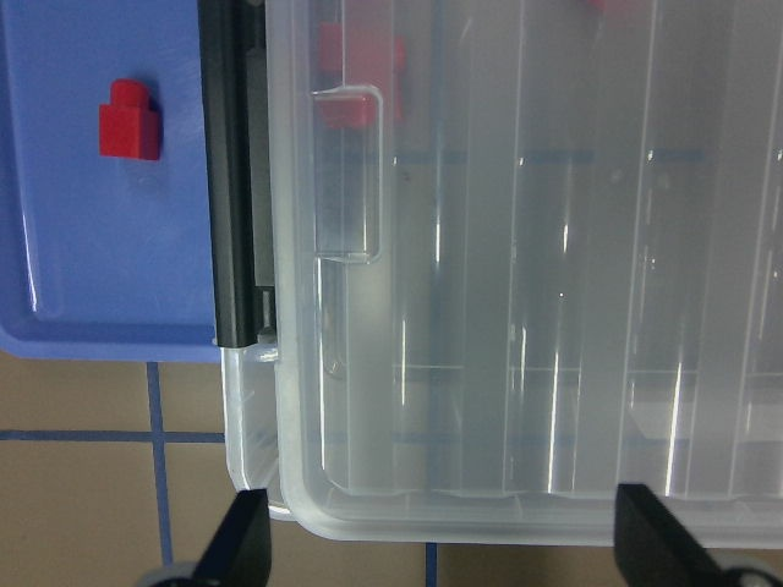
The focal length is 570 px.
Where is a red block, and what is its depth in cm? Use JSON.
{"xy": [129, 127], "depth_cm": 41.5}
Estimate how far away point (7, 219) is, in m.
0.45
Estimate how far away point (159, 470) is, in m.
0.50
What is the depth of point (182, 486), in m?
0.50
